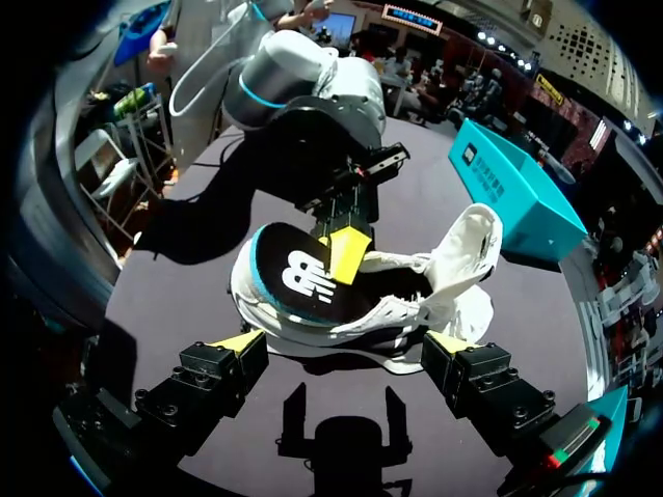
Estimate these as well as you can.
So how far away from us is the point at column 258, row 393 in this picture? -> 17.6 centimetres.
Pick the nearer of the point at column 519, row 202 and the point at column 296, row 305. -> The point at column 296, row 305.
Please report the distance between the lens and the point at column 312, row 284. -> 14.2 centimetres.
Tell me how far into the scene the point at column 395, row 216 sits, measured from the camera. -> 35.2 centimetres.
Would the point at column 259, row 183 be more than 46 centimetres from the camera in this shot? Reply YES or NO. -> NO.
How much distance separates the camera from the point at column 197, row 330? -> 20.3 centimetres.
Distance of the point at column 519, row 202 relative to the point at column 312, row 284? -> 39.1 centimetres.
